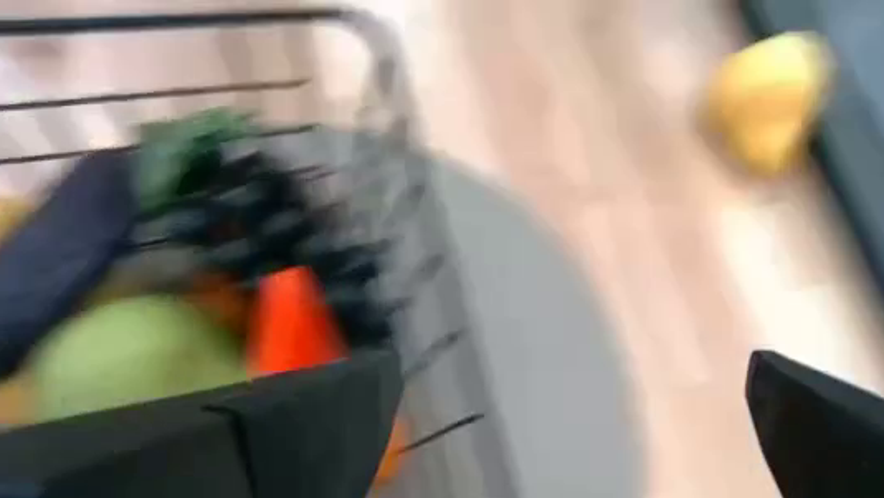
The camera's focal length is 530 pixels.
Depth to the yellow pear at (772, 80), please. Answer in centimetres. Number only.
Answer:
35.6
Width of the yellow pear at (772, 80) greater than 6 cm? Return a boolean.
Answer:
true
